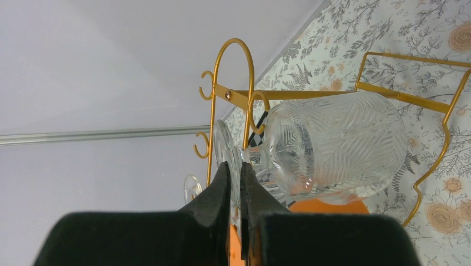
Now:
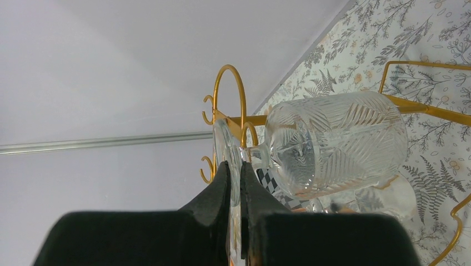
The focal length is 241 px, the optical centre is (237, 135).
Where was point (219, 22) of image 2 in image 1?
[204, 14]
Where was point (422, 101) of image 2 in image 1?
[387, 88]
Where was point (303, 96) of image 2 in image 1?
[281, 90]
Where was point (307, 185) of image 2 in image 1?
moved
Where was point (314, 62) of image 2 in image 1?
[291, 58]
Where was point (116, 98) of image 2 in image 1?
[95, 87]
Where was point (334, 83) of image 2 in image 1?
[310, 76]
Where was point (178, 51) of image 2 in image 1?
[162, 40]
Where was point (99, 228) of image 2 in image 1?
on the gripper
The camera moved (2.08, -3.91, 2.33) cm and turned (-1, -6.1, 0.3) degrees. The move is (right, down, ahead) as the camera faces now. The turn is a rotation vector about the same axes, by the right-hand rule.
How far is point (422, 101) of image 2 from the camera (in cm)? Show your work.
Match in image 1: (387, 88)
Lens distortion: small
With the camera's turn undone = (387, 88) rotated by (1, 6.1, -0.3) degrees = (426, 79)
Shift in y = 79 - 101 = -22 px
Pixels from centre = 79 - 135 = -56 px
Depth = (focal length * move down - pixels from centre * move ahead) / shift = (241 * (-3.91) - (-56) * 2.33) / (-22) = (-942.31 - (-130.48)) / (-22) = -811.83 / (-22) = 36.9 cm
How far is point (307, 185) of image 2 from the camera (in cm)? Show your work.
Match in image 1: it moved, so can't triangulate
Depth by eye ≈ 14.3 cm
